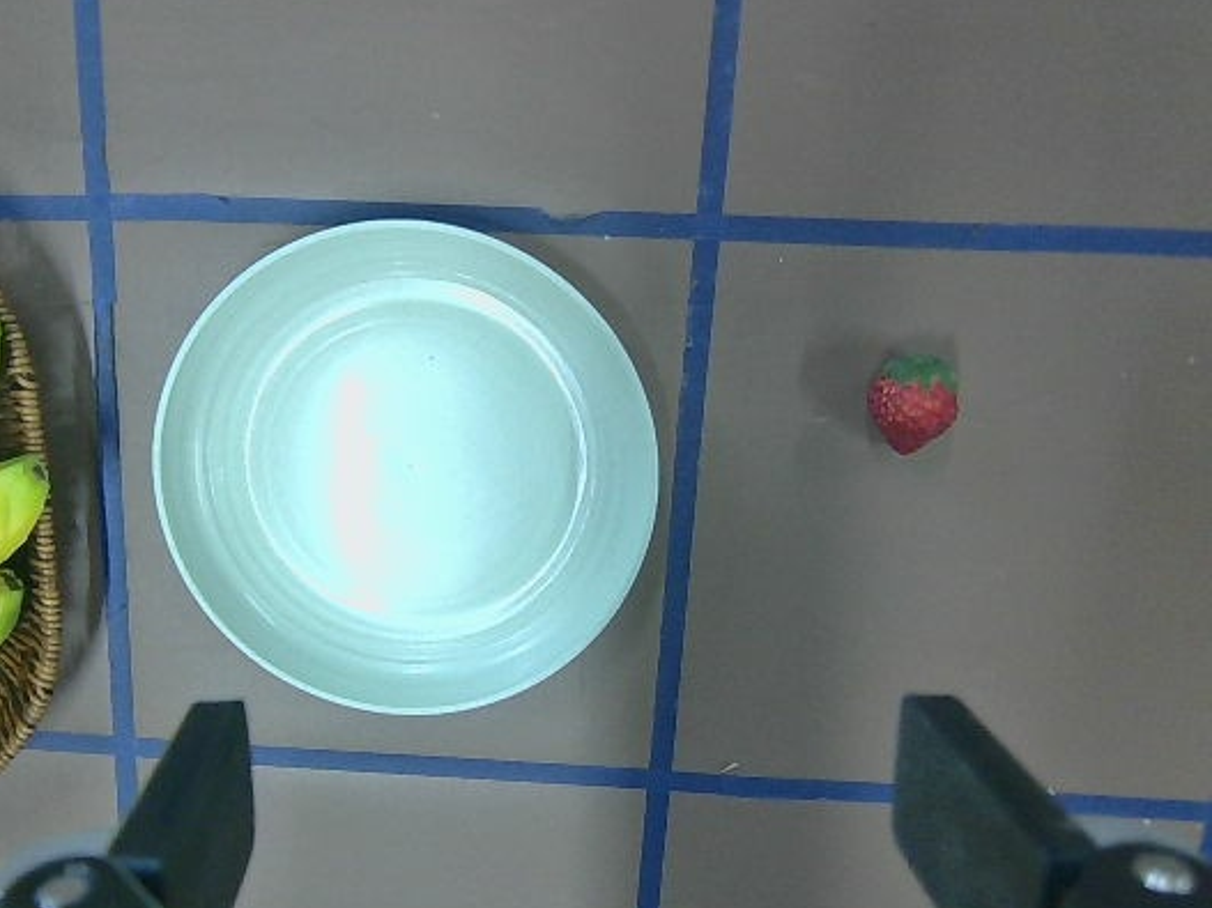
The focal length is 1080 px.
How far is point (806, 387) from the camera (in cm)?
42.5
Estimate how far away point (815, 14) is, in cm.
39.1
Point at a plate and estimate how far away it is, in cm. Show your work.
Location: (187, 490)
Endpoints: (152, 468), (656, 468)
Size in pixels = 656 - 152 = 504 px
True size ≈ 19.6 cm
Depth = focal length * true size / size in pixels = 1080 * 19.6 / 504 = 42.0 cm
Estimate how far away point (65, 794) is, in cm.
49.0
